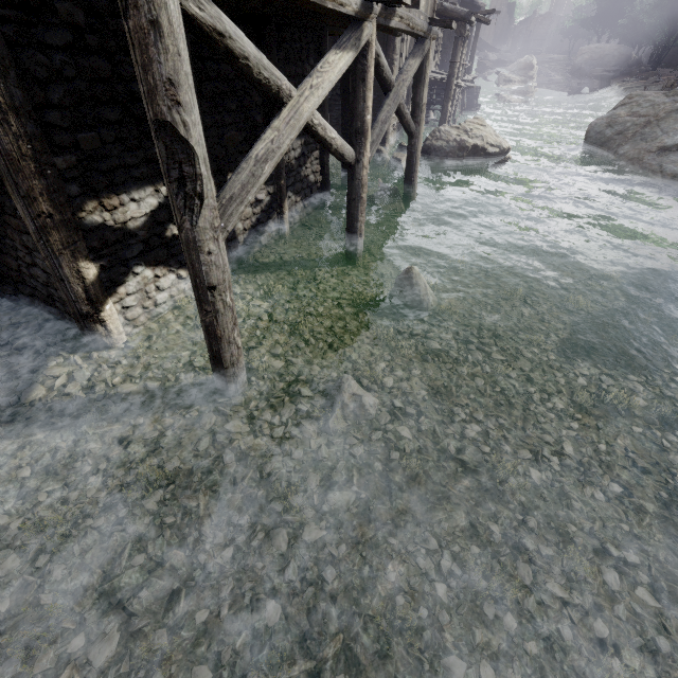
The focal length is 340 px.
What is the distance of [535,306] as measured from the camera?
24.5ft

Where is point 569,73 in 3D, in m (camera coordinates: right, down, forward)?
(33.81, -38.94, 49.75)

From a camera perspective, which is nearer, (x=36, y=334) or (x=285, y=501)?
(x=285, y=501)

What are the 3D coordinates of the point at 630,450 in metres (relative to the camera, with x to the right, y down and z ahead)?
(4.09, 1.57, 4.75)

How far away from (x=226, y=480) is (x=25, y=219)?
13.2ft

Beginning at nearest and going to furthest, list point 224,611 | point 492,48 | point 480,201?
point 224,611
point 480,201
point 492,48

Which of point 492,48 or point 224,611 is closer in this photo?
point 224,611

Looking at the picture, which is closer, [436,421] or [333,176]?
[436,421]

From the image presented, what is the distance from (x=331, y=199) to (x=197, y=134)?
8.48 metres

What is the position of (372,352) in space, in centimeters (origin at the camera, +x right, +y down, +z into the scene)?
(59, 23, 598)

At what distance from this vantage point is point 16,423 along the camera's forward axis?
4293mm

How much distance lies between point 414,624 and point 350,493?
4.41ft

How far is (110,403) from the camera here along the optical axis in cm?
465

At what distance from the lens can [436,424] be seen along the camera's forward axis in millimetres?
4910

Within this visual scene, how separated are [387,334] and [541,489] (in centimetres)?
331

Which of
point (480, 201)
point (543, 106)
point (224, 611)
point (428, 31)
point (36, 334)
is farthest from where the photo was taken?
point (543, 106)

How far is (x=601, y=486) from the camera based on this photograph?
434 cm

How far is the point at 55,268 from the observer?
14.8 ft

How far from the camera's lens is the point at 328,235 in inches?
365

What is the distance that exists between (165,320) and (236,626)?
15.5 feet

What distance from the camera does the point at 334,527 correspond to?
12.3 ft

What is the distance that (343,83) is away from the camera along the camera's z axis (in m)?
10.4

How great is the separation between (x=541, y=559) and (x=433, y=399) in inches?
89.3
